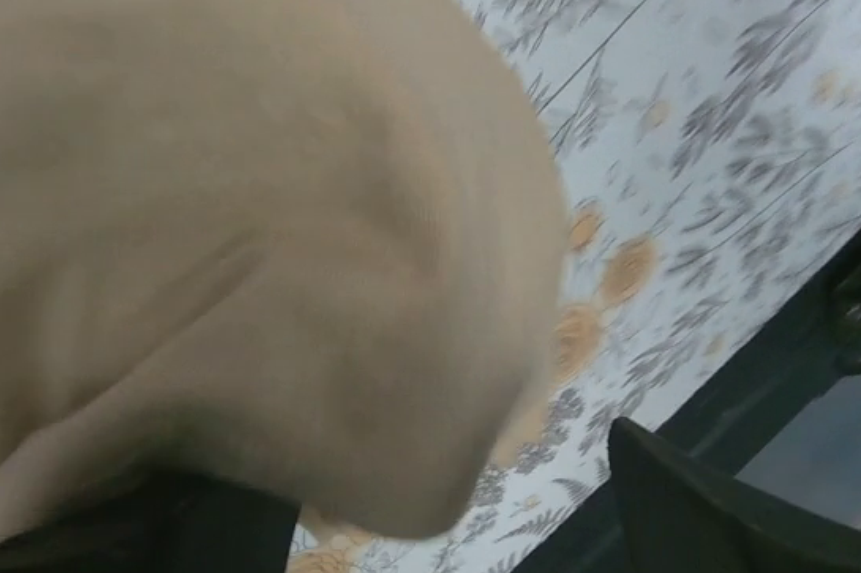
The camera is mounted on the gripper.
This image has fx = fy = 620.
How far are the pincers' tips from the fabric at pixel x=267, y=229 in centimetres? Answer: 6.3 cm
